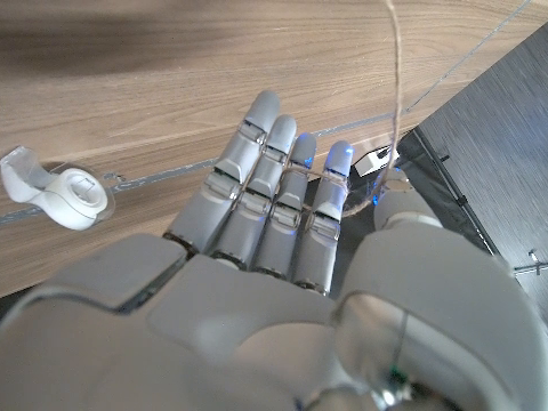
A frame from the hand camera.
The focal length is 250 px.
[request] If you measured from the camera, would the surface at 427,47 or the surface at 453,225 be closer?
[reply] The surface at 427,47
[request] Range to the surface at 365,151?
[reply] About 78.7 cm
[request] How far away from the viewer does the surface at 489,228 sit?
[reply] About 180.3 cm
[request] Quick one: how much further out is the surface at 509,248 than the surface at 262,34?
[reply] About 150.4 cm
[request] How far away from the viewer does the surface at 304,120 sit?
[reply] About 40.0 cm
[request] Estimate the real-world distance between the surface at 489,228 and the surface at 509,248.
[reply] About 16.8 cm
